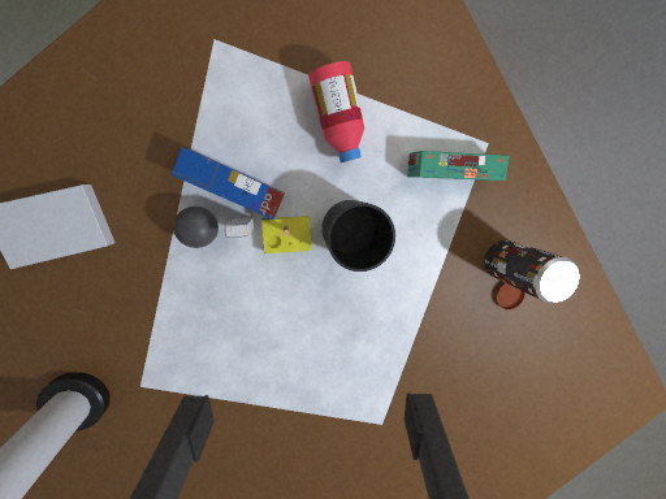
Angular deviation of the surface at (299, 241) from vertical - 90°
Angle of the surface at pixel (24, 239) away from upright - 90°
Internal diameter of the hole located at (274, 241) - 0.8in
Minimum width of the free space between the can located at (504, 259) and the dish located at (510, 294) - 0.4in
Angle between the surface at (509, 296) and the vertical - 90°
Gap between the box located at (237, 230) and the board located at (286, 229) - 0.5in
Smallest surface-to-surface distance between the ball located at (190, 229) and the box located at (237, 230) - 0.6in
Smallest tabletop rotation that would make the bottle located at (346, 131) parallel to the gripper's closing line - 76°
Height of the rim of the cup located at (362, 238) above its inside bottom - 3.1in
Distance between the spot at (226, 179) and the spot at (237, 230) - 2.8in
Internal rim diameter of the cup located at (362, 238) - 3.3in
